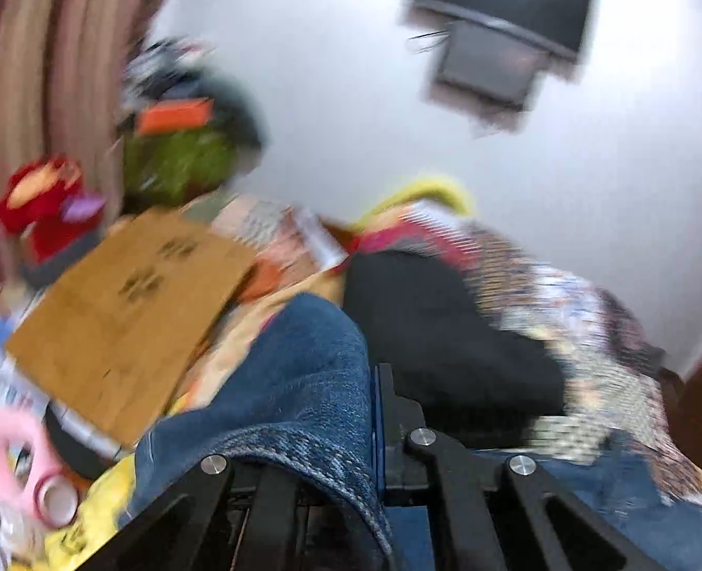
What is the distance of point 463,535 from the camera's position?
44 millimetres

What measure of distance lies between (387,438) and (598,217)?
1547mm

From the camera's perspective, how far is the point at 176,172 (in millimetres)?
1082

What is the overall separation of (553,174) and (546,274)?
0.804 metres

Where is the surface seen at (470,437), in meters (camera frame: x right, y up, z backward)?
(0.117, -0.151, -0.275)

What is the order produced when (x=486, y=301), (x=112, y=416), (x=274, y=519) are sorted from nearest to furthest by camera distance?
1. (x=274, y=519)
2. (x=112, y=416)
3. (x=486, y=301)

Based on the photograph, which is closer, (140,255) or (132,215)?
(140,255)

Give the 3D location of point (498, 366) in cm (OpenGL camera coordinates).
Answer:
(13.1, -7.2, -25.6)

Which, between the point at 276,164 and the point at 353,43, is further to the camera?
the point at 276,164

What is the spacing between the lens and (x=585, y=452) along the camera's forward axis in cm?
27.2

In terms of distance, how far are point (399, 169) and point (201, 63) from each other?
1.017m

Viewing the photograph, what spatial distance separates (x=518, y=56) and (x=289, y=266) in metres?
1.126

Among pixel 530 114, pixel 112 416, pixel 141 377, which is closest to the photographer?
pixel 112 416

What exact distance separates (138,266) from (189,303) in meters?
0.150

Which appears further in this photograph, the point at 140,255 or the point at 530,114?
the point at 530,114

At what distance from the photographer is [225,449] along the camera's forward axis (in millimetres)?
72

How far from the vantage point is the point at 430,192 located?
51.08 inches

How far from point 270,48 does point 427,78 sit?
731 mm

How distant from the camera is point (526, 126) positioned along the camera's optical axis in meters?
1.038

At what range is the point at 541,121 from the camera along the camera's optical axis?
3.289 feet

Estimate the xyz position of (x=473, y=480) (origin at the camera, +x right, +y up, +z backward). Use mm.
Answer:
(28, -45, -60)

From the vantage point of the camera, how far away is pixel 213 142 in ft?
4.051

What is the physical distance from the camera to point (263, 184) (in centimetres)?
152.1
